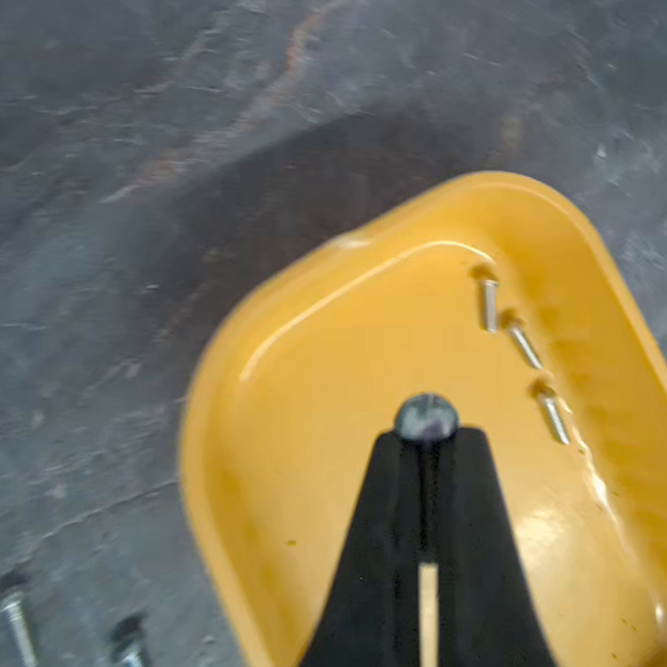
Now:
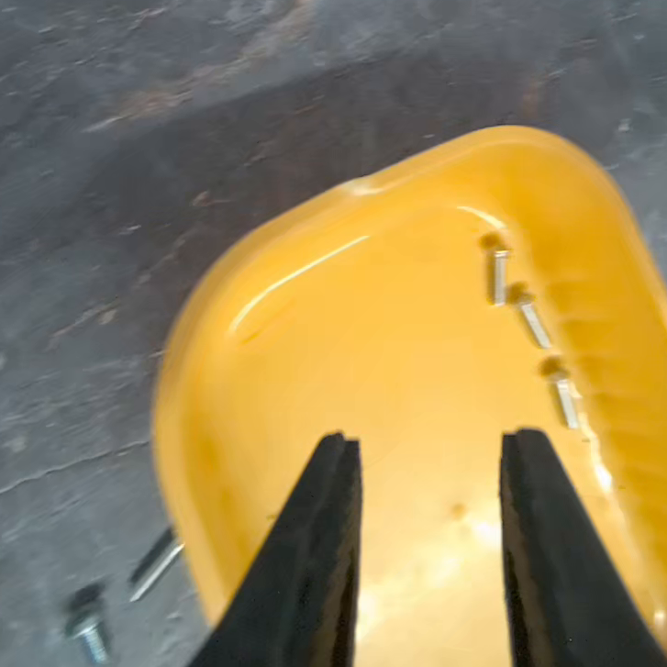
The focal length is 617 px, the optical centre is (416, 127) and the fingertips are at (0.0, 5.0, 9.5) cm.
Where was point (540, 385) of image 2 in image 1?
[531, 404]
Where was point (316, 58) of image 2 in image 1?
[310, 115]
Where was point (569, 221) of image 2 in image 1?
[548, 250]
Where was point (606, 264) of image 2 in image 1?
[584, 287]
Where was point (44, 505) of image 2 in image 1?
[86, 545]
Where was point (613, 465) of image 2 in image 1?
[606, 473]
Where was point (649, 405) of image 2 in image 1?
[633, 413]
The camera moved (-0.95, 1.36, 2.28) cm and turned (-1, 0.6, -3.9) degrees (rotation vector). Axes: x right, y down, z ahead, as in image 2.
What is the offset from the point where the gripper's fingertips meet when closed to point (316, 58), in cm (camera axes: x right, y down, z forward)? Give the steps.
In image 1: (310, 115)
Lens distortion: small, but non-square pixels can throw off triangulation
Depth by eye ≈ 26.2 cm
Right of the camera = (x − centre x) × depth ÷ focal length = (316 − 416) × 26.2 ÷ 617 = -4.2 cm
Down from the camera = (y − centre y) × depth ÷ focal length = (58 − 127) × 26.2 ÷ 617 = -2.9 cm
From the fingertips = (right, down, depth) − fingertips = (-4.2, -2.9, 26.2) − (0.0, 5.0, 9.5) = (-4.2, -7.9, 16.7) cm
Would the fingertips close on that exact spot? no
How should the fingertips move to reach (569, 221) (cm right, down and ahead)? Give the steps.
In image 1: (548, 250)
Lens distortion: small
Without the rotation = (548, 250) rotated by (1, -0.6, 3.9) degrees = (533, 247)
Disparity in x = 533 − 569 = -36 px
Pixels from centre = 533 − 416 = 117 px
Depth = (focal length × move right − pixels from centre × move ahead) ÷ disparity = (617 × (-0.95) − 117 × 2.28) ÷ (-36) = (-586.15 − 266.76) ÷ (-36) = -852.91 ÷ (-36) = 23.7 cm
Right of the camera ≈ 5.9 cm
Down from the camera ≈ 3.4 cm
From the fingertips = (right, down, depth) − fingertips = (5.9, 3.4, 23.7) − (0.0, 5.0, 9.5) = (5.9, -1.6, 14.2) cm
Would the fingertips close on that exact spot? no
